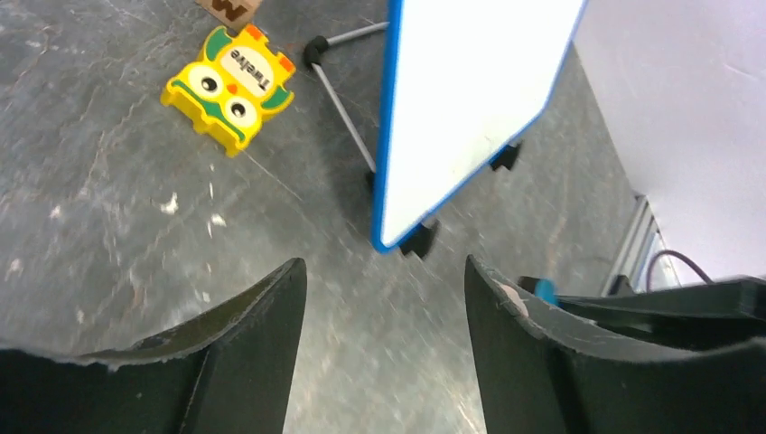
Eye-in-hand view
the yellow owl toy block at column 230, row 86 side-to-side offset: left 9 centimeters
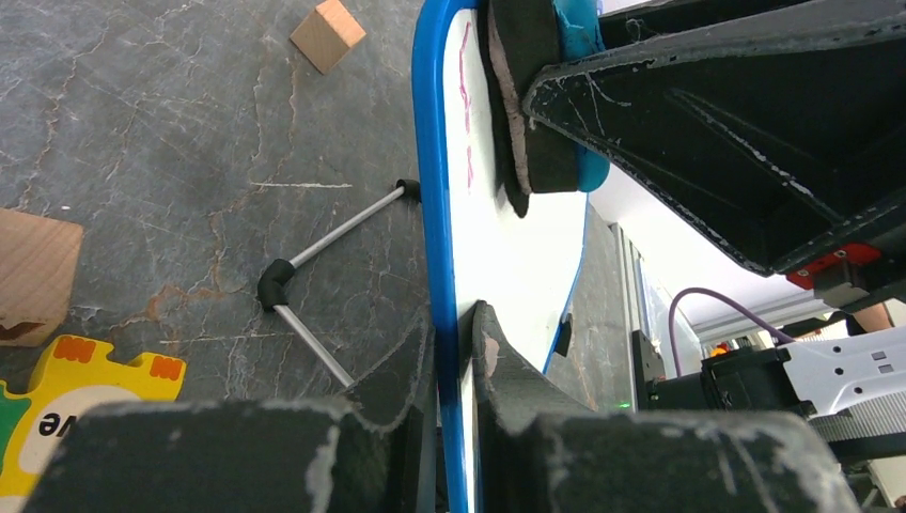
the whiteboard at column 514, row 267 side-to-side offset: right 2 centimeters
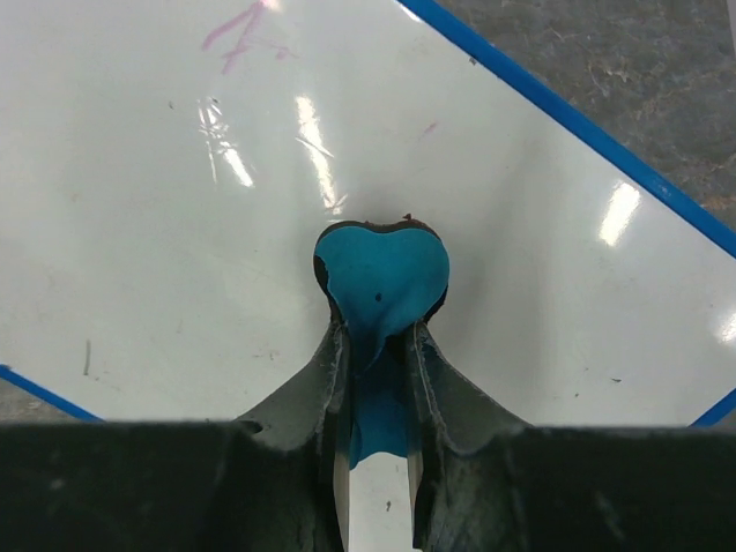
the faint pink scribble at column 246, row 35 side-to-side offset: left 4 centimeters
